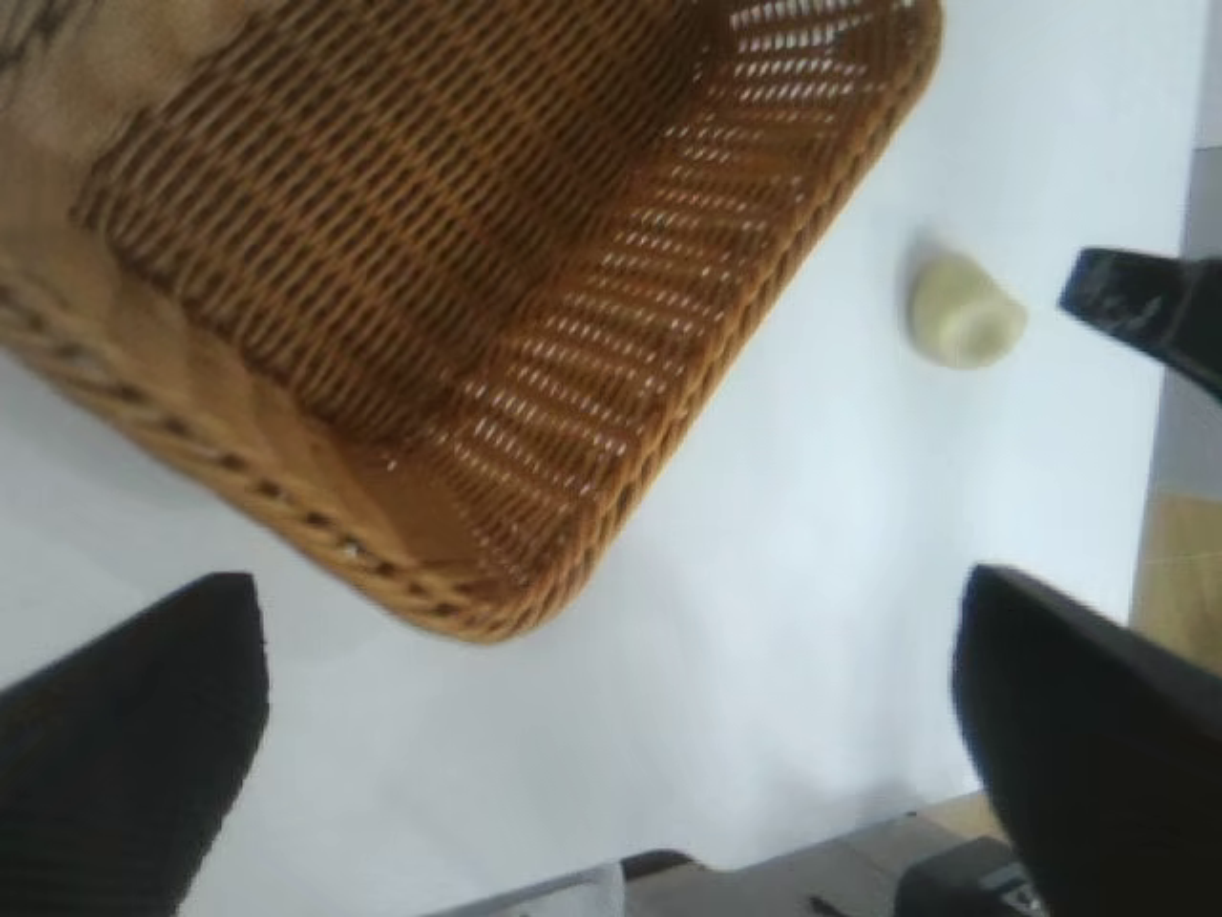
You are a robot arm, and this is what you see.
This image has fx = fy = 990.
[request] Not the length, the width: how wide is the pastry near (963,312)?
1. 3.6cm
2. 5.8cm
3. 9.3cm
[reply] 2
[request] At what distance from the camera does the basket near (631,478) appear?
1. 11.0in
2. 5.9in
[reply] 1
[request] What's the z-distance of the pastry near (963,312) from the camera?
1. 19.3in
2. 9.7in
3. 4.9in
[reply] 1
